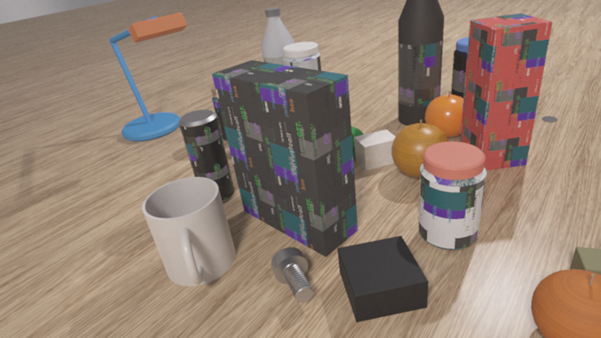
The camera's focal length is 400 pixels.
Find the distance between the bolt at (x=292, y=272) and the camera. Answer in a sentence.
In this image, the depth of the bolt at (x=292, y=272) is roughly 0.413 metres.
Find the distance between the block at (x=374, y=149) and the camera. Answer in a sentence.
In this image, the depth of the block at (x=374, y=149) is roughly 0.614 metres.
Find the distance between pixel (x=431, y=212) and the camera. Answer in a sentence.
In this image, the depth of pixel (x=431, y=212) is roughly 0.435 metres.
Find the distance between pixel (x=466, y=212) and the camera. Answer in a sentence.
In this image, the depth of pixel (x=466, y=212) is roughly 0.419 metres.
